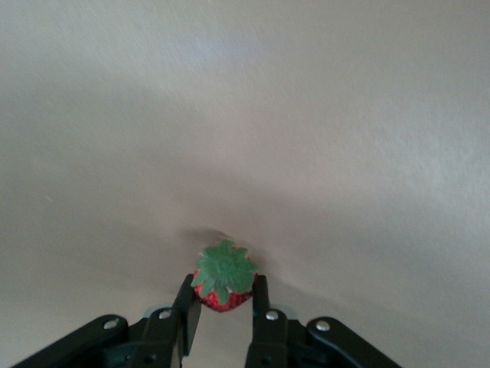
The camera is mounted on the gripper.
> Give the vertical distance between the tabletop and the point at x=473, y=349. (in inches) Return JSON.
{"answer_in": 0.0}
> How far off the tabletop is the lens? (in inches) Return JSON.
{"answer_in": 6.1}
